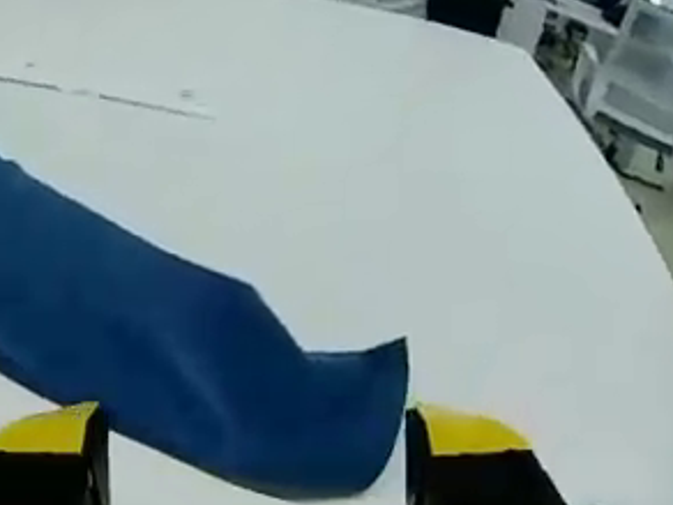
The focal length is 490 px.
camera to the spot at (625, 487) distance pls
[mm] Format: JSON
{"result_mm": 206}
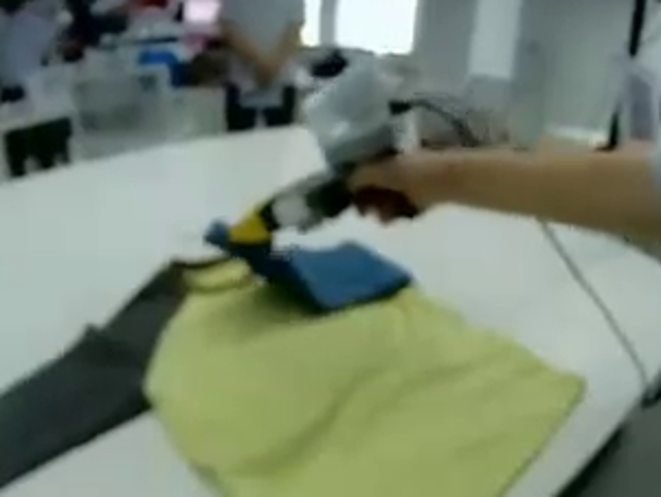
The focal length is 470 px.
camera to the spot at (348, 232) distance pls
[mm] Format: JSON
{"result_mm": 727}
